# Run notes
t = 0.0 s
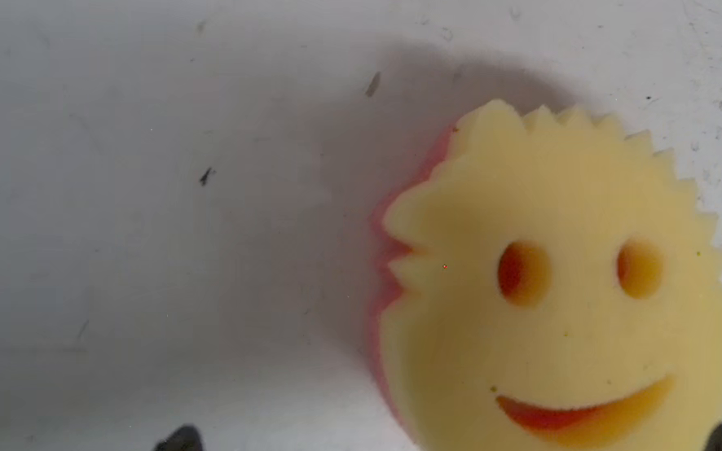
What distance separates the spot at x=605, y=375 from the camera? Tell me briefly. Looks like 5.5 inches.
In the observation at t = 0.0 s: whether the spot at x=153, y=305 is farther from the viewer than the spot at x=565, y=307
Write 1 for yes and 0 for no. 1
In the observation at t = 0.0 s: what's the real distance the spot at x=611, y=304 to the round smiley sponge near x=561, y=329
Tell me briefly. Approximately 0.6 inches.
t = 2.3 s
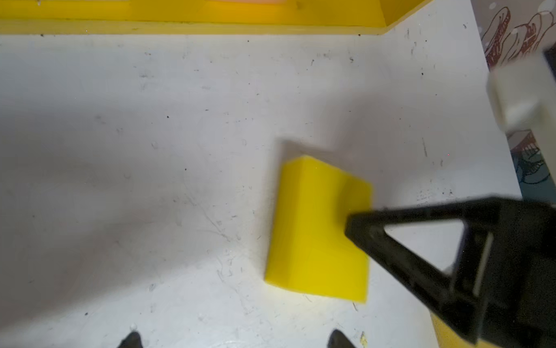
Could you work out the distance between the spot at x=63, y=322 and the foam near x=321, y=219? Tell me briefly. It comes to 6.4 inches.
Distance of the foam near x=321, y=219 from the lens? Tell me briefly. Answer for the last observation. Approximately 7.7 inches.
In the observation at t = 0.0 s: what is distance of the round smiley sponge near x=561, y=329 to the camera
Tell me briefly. About 5.5 inches.
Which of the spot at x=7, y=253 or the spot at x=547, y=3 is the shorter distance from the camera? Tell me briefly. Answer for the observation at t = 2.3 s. The spot at x=7, y=253 sits closer.
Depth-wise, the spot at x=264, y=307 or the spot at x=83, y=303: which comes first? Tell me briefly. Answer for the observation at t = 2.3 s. the spot at x=83, y=303
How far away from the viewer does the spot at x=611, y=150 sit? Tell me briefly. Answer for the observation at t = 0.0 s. Roughly 5.6 inches.
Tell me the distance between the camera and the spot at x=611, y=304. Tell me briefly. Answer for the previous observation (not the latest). 5.6 inches or so.
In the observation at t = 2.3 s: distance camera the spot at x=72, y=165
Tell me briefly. Roughly 5.3 inches.
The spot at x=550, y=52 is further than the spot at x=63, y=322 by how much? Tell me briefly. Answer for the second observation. The spot at x=550, y=52 sits 1.7 inches further back.
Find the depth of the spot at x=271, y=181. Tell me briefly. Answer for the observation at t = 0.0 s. Roughly 6.5 inches from the viewpoint.
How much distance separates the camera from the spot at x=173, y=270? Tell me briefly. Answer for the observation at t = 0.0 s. The camera is 6.3 inches from the spot at x=173, y=270.
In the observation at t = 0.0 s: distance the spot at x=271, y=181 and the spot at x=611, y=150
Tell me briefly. Close to 3.8 inches.
